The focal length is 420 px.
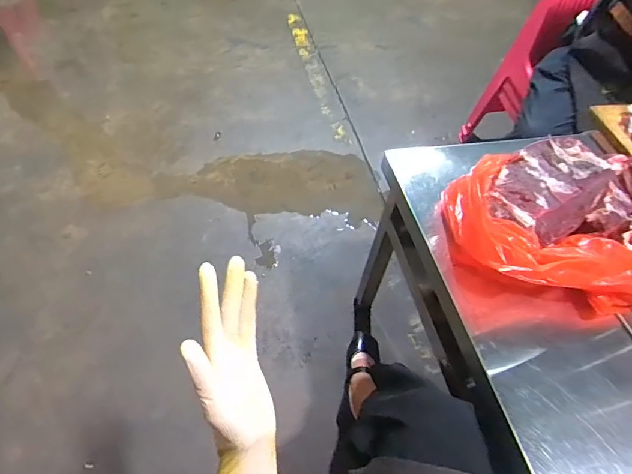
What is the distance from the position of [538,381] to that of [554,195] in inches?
10.14

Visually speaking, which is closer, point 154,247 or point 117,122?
point 154,247

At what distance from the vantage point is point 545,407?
1.734 ft

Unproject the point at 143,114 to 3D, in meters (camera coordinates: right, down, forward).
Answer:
(-0.712, -0.501, 1.661)

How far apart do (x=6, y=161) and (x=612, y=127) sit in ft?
5.837

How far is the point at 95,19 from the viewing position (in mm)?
2103

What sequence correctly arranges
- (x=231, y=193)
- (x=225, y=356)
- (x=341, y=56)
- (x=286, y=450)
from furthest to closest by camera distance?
(x=341, y=56), (x=231, y=193), (x=286, y=450), (x=225, y=356)

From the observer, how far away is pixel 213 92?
1.710 meters

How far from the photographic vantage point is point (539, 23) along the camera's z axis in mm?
1278

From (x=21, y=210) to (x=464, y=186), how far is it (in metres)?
1.337

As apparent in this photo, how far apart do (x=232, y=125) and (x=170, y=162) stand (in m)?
0.333

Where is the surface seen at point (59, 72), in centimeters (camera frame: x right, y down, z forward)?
(-113.5, -72.6, 176.3)

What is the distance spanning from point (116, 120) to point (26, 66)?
2.245 ft

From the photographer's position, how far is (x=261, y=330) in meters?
1.110

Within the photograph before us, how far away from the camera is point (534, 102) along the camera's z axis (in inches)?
42.00

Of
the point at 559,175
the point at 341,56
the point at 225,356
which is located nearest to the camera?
the point at 225,356

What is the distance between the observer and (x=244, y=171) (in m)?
1.554

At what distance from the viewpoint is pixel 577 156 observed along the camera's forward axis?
62.8 centimetres

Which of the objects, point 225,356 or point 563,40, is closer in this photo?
point 225,356

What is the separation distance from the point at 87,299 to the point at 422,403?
38.90 inches

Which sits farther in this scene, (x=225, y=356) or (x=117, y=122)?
(x=117, y=122)

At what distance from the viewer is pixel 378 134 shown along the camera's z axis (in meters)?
1.837

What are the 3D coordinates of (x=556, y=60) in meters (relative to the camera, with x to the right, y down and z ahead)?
(0.593, -0.438, 1.069)
